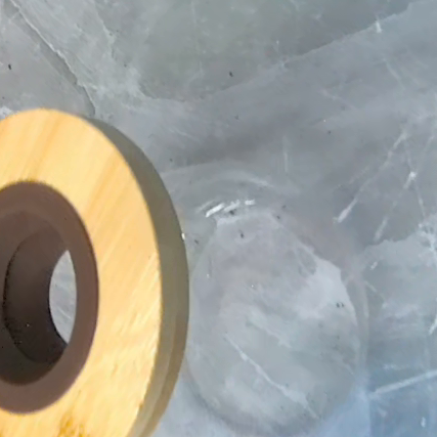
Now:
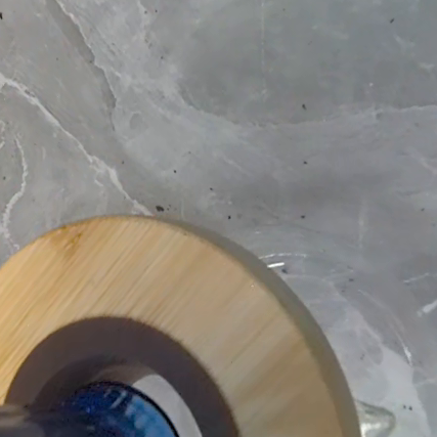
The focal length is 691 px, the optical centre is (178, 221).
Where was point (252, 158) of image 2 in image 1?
[198, 126]
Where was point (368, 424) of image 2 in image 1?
[313, 326]
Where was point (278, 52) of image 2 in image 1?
[207, 37]
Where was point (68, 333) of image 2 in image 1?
out of view
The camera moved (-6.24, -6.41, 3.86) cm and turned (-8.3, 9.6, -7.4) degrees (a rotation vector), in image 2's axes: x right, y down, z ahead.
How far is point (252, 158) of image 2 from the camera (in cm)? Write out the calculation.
In image 1: (198, 126)
Lens distortion: small, but non-square pixels can throw off triangulation
Depth ≈ 26.2 cm
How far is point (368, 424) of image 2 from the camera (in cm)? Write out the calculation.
In image 1: (313, 326)
Lens distortion: small, but non-square pixels can throw off triangulation
Depth ≈ 24.1 cm
